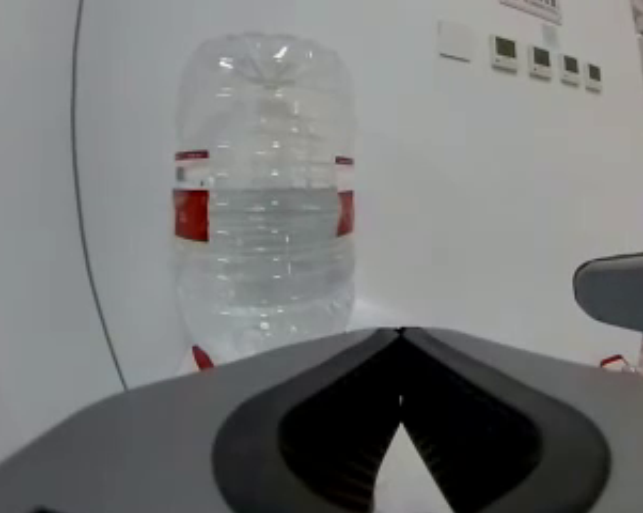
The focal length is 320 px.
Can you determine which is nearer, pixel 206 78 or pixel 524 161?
pixel 206 78

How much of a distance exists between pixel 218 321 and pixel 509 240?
0.685 m

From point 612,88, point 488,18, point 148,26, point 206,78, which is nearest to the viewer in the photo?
point 206,78

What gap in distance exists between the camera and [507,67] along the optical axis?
628 mm

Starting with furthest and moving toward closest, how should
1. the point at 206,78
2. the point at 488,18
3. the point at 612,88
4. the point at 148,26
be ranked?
the point at 612,88 → the point at 488,18 → the point at 148,26 → the point at 206,78

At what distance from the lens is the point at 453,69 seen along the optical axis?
60.6 cm

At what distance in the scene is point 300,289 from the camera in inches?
15.96

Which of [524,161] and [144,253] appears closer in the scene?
[144,253]

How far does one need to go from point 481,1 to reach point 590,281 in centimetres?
85.1

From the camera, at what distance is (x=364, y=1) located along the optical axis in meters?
0.535

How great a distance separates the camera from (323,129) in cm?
37.4

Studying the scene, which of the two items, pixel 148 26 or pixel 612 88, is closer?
pixel 148 26

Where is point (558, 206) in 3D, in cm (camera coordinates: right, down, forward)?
(66.3, -11.0, 74.9)

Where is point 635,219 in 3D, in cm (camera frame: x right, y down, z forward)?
(114.6, -6.3, 84.9)

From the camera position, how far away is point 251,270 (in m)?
0.381

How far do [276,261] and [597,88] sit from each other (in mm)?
1114

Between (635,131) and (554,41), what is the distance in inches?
21.43

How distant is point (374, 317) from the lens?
2.291 feet

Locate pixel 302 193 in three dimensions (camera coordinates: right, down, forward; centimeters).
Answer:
(-2.3, -7.2, 37.4)

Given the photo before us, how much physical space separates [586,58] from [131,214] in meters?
1.297

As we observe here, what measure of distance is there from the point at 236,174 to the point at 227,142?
0.125 ft

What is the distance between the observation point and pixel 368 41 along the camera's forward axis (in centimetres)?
56.1

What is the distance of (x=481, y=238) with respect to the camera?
2.341 ft
